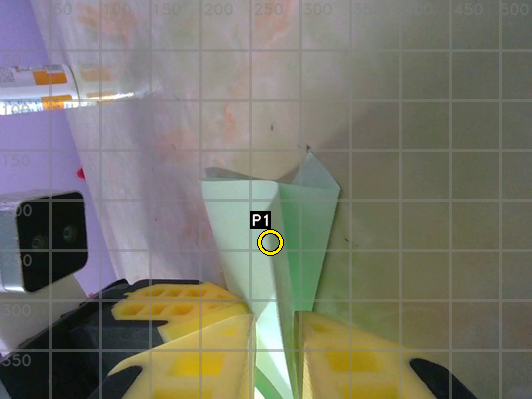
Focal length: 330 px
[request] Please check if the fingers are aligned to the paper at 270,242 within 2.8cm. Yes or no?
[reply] yes
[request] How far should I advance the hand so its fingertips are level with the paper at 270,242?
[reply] ~2.7cm
